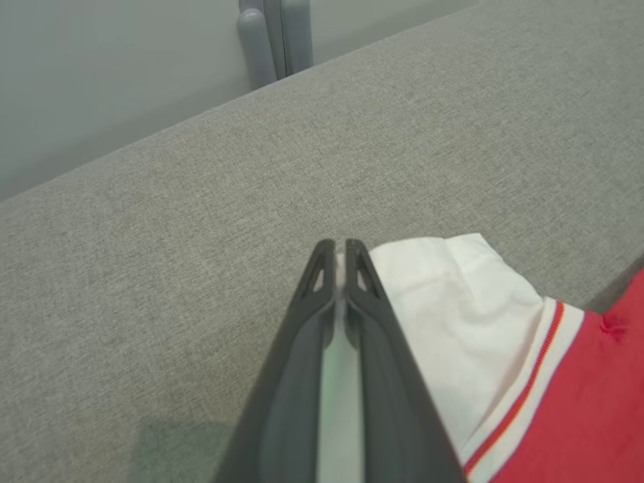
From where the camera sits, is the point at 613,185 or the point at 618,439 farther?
the point at 613,185

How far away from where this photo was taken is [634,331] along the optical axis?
14.4 centimetres

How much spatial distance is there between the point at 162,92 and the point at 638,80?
19.88 inches

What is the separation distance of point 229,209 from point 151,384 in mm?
90

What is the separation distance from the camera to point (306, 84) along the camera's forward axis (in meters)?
0.218

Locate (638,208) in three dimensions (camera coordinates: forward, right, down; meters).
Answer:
(0.174, 0.179, -0.019)

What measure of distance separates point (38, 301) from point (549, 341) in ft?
0.791

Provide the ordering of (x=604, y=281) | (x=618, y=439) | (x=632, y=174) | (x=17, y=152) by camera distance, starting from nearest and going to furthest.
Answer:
(x=618, y=439) → (x=604, y=281) → (x=632, y=174) → (x=17, y=152)

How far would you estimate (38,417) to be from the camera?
0.465ft

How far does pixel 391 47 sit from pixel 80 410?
28.3 cm

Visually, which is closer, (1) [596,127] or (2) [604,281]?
(2) [604,281]

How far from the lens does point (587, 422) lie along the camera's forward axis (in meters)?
0.130

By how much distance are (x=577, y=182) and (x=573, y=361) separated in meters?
0.103

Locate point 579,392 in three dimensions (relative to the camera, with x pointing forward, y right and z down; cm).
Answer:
(13.4, 10.9, 6.4)

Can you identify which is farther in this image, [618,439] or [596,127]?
[596,127]

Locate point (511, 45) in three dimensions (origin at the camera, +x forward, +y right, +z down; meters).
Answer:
(0.227, 0.139, -0.144)

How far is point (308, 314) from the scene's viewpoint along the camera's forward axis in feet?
0.252

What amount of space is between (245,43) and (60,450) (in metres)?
0.472

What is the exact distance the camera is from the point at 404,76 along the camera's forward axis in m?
0.216

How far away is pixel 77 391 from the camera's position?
145 millimetres

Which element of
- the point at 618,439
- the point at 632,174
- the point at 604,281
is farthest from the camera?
the point at 632,174

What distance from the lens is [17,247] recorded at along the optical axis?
0.175 meters

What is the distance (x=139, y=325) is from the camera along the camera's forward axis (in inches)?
6.11
